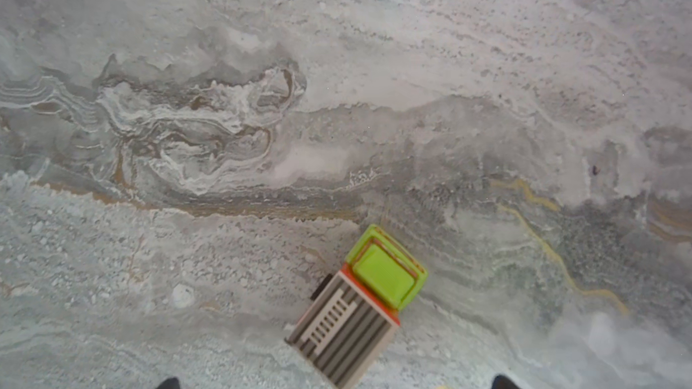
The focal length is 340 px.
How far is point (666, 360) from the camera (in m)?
0.132
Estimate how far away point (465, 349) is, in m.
0.141
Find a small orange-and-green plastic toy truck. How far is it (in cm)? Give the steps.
Pixel: (345, 329)
Edges: (323, 281), (393, 336)
Span in the image = √((393 - 323)² + (336 - 281)²) = 89 px
Actual span ≈ 2.8 cm
Distance from the camera = focal length · actual span / span in the image = 340 · 2.8 / 89 = 10.7 cm
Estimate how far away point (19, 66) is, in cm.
17.5
